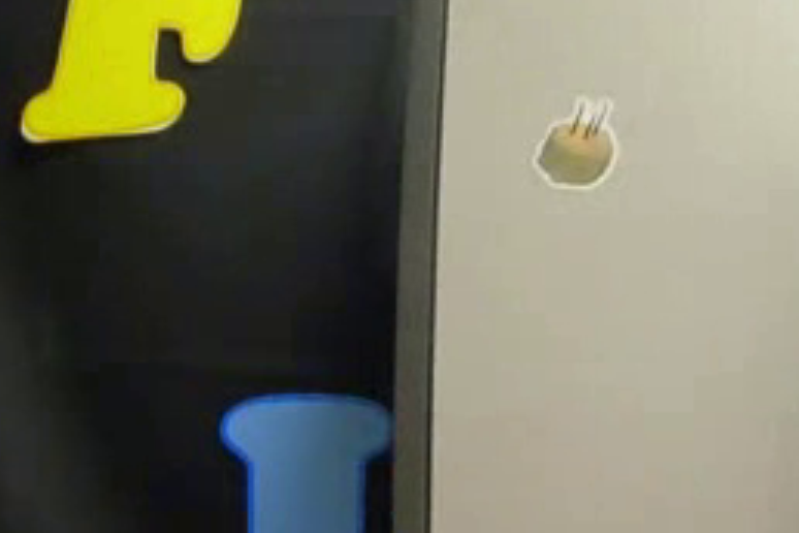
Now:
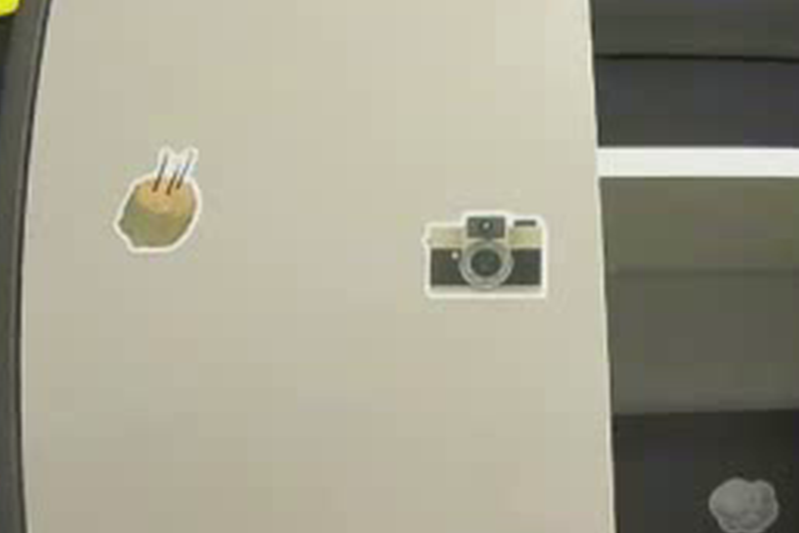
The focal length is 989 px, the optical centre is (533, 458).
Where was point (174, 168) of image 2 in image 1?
[591, 116]
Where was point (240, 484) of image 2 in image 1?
[648, 405]
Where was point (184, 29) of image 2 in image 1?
out of view
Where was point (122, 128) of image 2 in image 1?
[530, 77]
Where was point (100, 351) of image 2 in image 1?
[518, 278]
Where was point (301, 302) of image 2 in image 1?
[711, 246]
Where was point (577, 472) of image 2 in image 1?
out of view
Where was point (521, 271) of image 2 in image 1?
out of view
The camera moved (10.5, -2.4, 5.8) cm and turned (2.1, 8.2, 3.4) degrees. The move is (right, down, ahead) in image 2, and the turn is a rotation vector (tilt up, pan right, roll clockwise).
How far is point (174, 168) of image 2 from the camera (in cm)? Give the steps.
Match in image 1: (591, 116)
Lens distortion: too large to triangulate
Estimated depth ≈ 38.5 cm
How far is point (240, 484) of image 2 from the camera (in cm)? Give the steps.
Match in image 1: (648, 405)
Lens distortion: too large to triangulate
Estimated depth ≈ 38.6 cm
